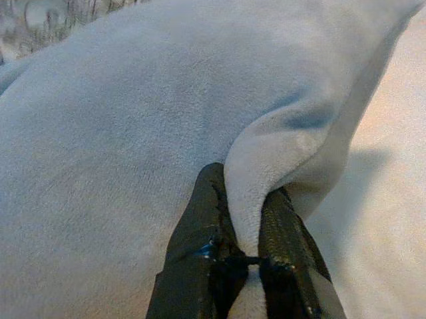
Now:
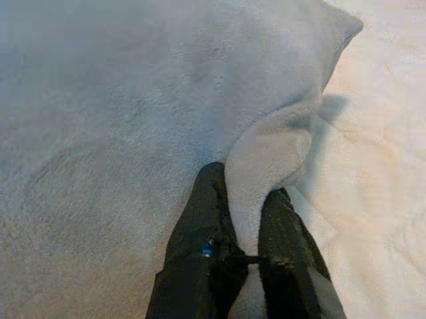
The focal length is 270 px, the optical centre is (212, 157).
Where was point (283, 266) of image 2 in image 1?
on the gripper
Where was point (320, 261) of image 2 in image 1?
on the gripper
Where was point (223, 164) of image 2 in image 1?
moved
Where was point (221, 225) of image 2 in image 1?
on the gripper
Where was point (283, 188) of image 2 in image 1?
on the gripper
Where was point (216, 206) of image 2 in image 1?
on the gripper
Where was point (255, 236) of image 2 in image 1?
on the gripper
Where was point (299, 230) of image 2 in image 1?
on the gripper
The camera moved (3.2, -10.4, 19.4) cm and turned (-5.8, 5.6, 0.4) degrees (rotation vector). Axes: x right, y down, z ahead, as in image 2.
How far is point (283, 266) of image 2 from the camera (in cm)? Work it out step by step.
In image 1: it moves with the camera, so can't triangulate
Estimated depth ≈ 5.7 cm
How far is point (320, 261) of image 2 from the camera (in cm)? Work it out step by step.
In image 1: it moves with the camera, so can't triangulate
Estimated depth ≈ 6.2 cm
